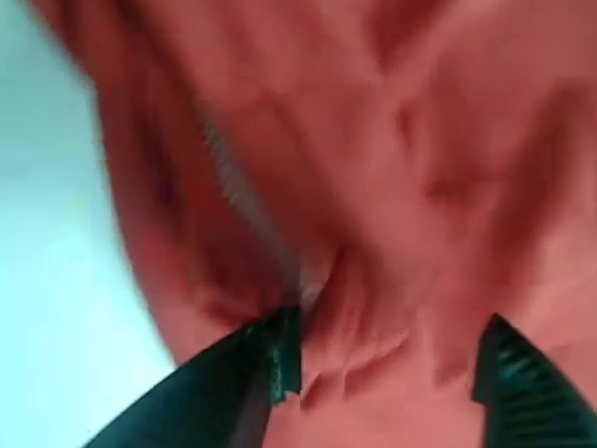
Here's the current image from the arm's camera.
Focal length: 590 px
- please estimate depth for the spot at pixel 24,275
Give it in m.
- 0.160 m
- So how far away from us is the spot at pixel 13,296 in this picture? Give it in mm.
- 161 mm
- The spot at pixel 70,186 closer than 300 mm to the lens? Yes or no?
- yes
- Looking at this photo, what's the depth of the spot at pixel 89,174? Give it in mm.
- 154 mm
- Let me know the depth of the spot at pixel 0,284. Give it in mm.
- 160 mm
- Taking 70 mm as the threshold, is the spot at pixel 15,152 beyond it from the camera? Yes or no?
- yes
